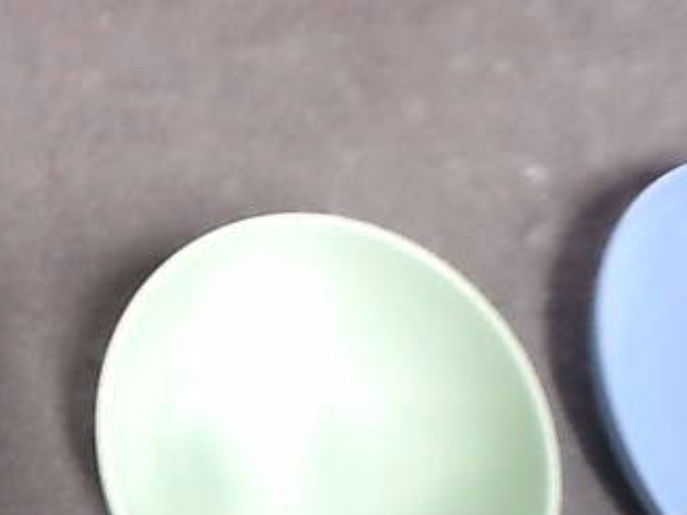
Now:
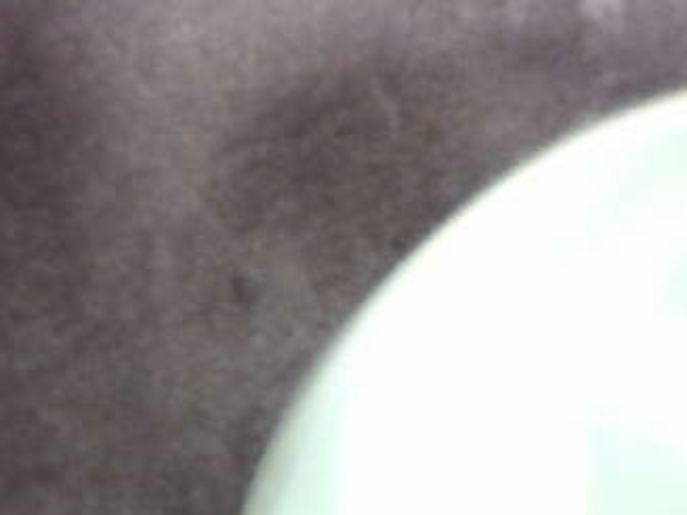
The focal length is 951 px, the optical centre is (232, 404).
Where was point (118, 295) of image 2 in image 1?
[30, 367]
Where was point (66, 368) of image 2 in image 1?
[4, 401]
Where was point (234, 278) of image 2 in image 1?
[88, 360]
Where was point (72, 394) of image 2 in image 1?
[7, 413]
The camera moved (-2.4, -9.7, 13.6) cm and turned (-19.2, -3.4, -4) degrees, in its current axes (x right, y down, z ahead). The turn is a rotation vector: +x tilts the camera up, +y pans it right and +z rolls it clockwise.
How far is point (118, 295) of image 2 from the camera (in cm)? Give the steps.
In image 1: (30, 367)
Lens distortion: small
Corrected for the turn = (30, 367) rotated by (19.2, 3.4, 4) degrees = (91, 20)
Shift in y = 20 - 295 = -275 px
Pixels from centre = 20 - 404 = -384 px
Depth = (focal length * move down - pixels from centre * move ahead) / shift = (951 * (-9.7) - (-384) * 13.6) / (-275) = (-9224.7 - (-5222.4)) / (-275) = -4002.3 / (-275) = 14.6 cm
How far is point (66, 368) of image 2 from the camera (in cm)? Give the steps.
In image 1: (4, 401)
Lens distortion: small
Corrected for the turn = (4, 401) rotated by (19.2, 3.4, 4) degrees = (63, 57)
Shift in y = 57 - 368 = -311 px
Pixels from centre = 57 - 404 = -347 px
Depth = (focal length * move down - pixels from centre * move ahead) / shift = (951 * (-9.7) - (-347) * 13.6) / (-311) = (-9224.7 - (-4719.2)) / (-311) = -4505.5 / (-311) = 14.5 cm
